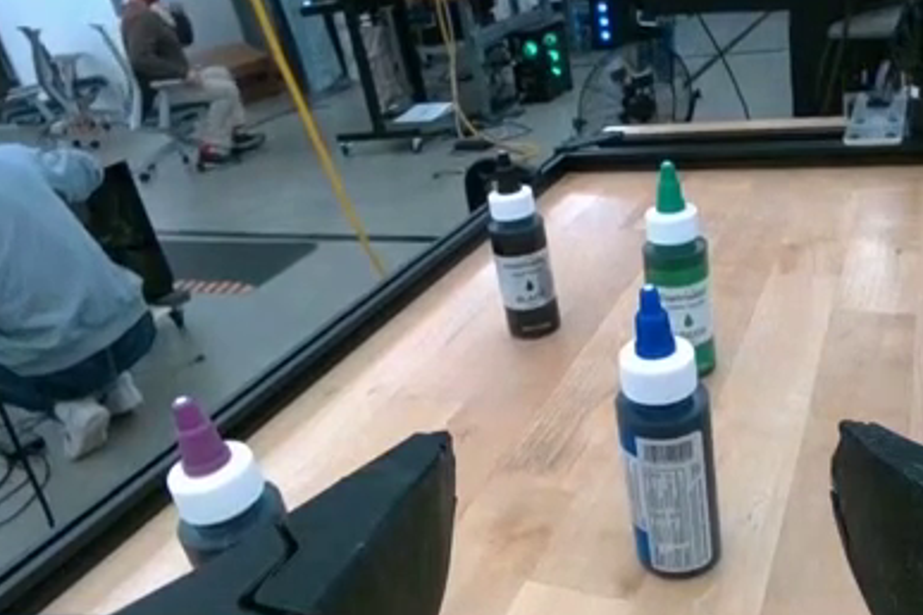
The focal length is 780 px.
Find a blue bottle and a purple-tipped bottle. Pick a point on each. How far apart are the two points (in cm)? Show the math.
Blue bottle: at (664, 399), depth ≈ 27.2 cm
Purple-tipped bottle: at (230, 504), depth ≈ 25.1 cm
Gap in the image plane ≈ 14.8 cm
Depth gap = 27.2 − 25.1 = 2.1 cm
Total distance = √(gap in the image plane² + depth gap²) = √(14.8² + 2.1²) = 14.9 cm
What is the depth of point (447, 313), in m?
0.56
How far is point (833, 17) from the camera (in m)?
1.02
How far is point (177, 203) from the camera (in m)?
4.09
